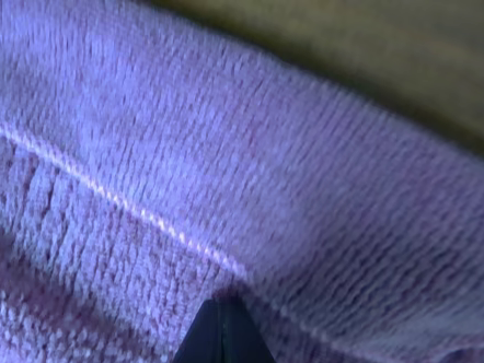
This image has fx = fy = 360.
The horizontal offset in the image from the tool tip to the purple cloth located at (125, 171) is 2.5 cm to the left.
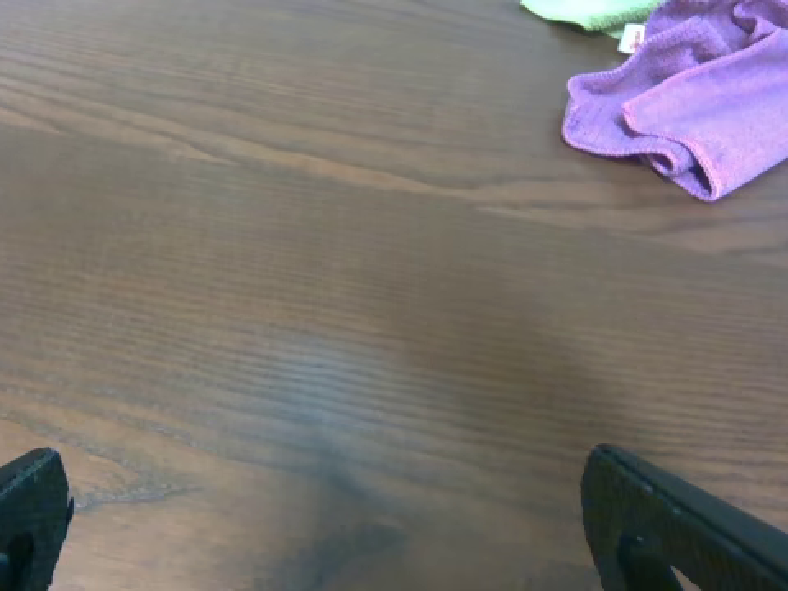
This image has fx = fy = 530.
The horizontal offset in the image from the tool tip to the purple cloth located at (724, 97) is 27.3 cm to the right.
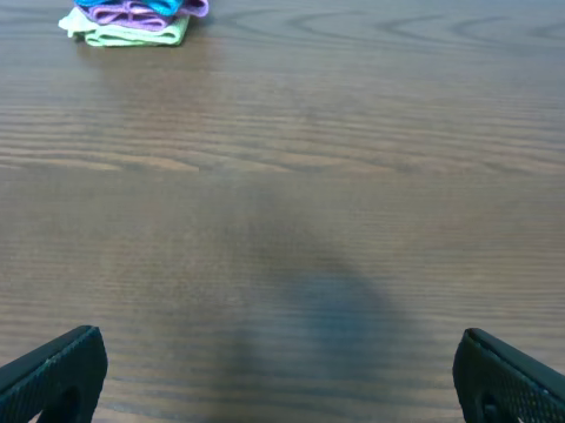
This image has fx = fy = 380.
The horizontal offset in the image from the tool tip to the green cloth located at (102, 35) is 18.6 cm to the left.
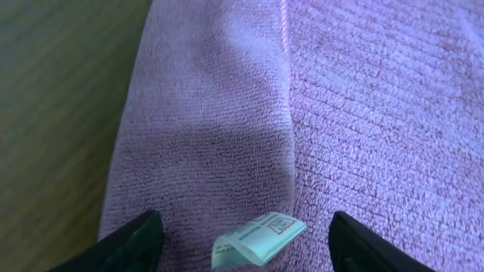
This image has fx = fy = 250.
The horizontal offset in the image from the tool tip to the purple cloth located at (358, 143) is 6.2 cm to the right.
